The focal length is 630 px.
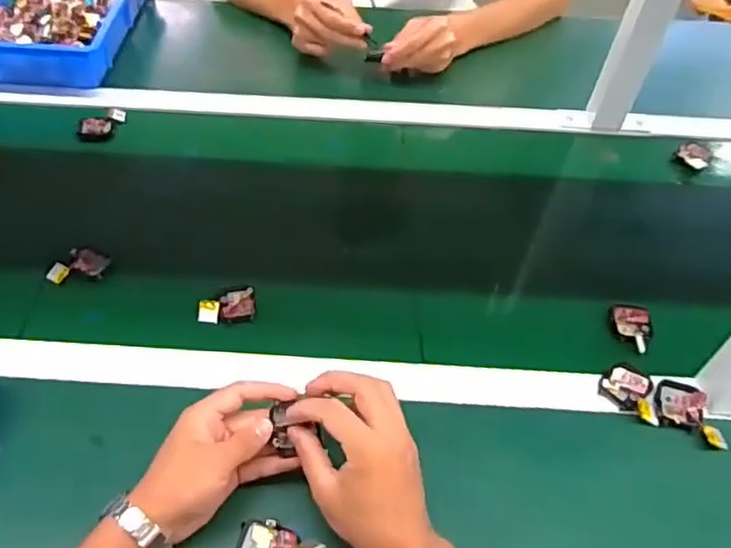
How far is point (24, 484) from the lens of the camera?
18.69 inches

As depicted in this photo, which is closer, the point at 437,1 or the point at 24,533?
the point at 24,533

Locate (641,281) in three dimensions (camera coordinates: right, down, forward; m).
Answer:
(0.376, 0.016, 0.925)

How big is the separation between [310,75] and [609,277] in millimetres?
523

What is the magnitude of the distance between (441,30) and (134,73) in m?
0.455

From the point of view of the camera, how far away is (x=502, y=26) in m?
1.022

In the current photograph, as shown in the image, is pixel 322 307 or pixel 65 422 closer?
pixel 65 422

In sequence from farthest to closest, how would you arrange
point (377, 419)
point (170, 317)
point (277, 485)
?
point (170, 317) → point (277, 485) → point (377, 419)

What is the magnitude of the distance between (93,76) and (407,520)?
716 mm

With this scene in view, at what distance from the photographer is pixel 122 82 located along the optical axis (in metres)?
0.912

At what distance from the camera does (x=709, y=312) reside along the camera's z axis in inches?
33.90

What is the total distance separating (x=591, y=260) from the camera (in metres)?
0.968

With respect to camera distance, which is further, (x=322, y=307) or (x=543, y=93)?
(x=543, y=93)

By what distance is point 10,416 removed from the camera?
49.2 cm

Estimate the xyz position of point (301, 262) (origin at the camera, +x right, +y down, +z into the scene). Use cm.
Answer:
(-14.5, -2.1, 137.3)

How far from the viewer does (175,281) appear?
599 millimetres

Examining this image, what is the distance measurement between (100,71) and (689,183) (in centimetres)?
76.6

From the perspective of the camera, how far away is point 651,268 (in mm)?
909

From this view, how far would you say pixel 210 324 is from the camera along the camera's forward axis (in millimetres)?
600

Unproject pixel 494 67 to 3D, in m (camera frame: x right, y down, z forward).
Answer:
(0.181, -0.295, 0.978)

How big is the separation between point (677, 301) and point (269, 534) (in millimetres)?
669

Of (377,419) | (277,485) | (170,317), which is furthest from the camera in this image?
(170,317)

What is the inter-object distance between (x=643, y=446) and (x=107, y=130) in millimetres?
689
